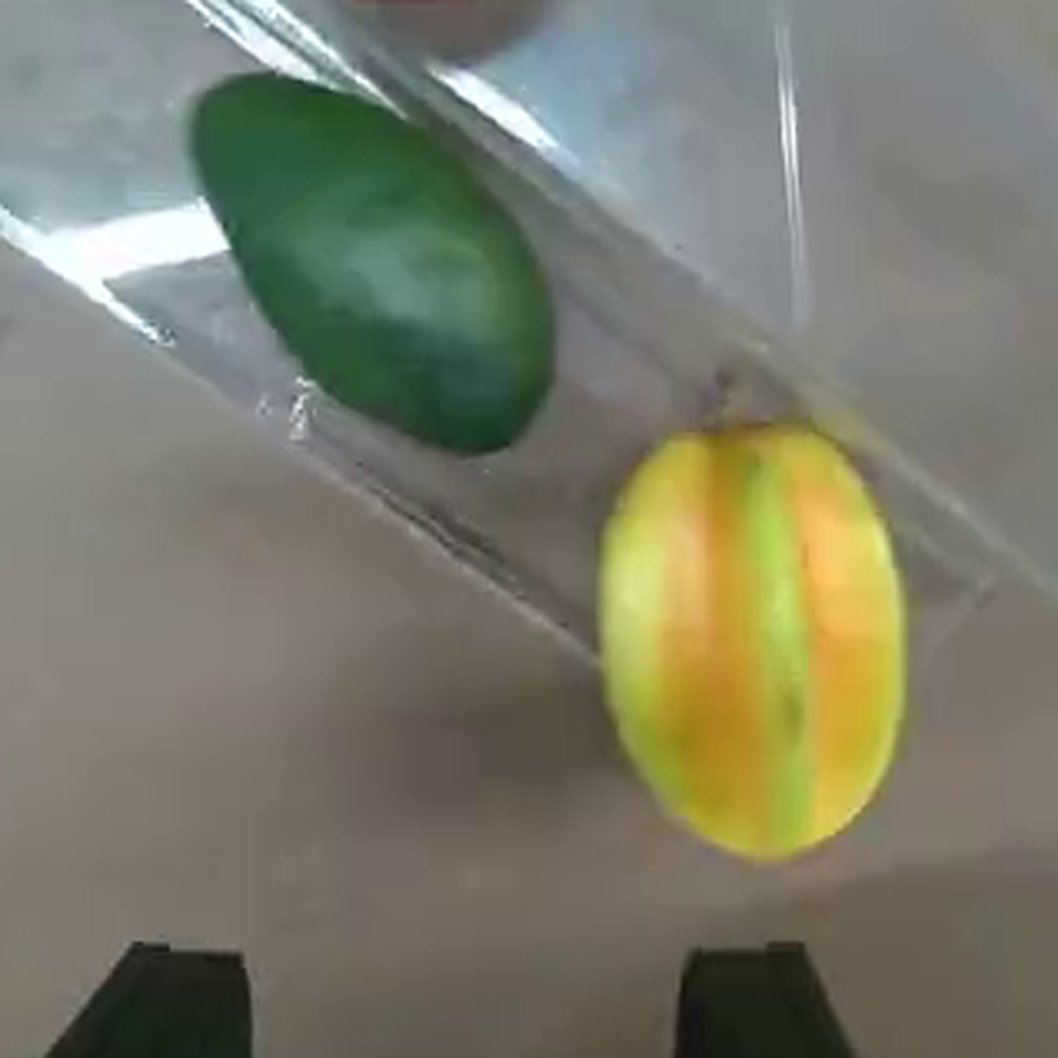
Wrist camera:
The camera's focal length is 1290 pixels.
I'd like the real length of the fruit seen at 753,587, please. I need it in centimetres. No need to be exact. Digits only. 10
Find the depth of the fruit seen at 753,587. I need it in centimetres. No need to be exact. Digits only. 28
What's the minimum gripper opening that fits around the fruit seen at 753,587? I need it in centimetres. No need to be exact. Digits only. 7
